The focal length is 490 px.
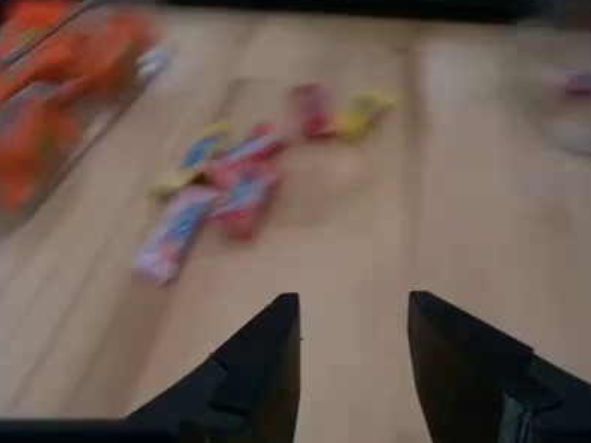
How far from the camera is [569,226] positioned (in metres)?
0.265

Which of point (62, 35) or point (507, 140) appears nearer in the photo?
point (507, 140)

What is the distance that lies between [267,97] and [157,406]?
12.71 inches

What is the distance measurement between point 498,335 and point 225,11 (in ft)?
1.501

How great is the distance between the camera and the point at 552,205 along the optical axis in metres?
0.277

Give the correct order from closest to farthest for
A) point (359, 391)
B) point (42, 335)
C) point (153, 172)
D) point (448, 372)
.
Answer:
point (448, 372) < point (359, 391) < point (42, 335) < point (153, 172)

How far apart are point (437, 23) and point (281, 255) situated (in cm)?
29.7

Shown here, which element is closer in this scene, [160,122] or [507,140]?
[507,140]

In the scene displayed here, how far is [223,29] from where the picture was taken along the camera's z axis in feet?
1.456

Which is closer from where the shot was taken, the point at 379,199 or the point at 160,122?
the point at 379,199

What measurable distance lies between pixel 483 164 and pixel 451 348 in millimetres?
249

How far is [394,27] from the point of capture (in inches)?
17.04

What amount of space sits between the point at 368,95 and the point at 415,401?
0.217 m

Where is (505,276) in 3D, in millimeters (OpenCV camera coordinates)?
(106, 28, 244)

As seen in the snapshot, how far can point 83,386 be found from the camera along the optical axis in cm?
21.2

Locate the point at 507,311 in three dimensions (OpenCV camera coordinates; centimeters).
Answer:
(10.1, 4.3, 22.9)

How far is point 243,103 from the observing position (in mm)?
360

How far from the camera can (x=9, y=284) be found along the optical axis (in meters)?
0.253

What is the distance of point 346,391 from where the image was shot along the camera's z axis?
206 mm

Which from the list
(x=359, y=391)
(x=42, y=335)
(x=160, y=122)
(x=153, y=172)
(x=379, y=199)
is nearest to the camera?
(x=359, y=391)

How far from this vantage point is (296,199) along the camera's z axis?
288 mm

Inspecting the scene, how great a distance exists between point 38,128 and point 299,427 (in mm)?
229

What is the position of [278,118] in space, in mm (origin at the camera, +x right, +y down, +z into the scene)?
(-12, -72, 344)
